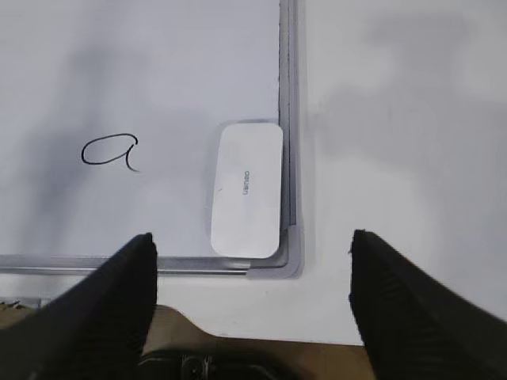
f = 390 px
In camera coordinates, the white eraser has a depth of 0.342 meters.
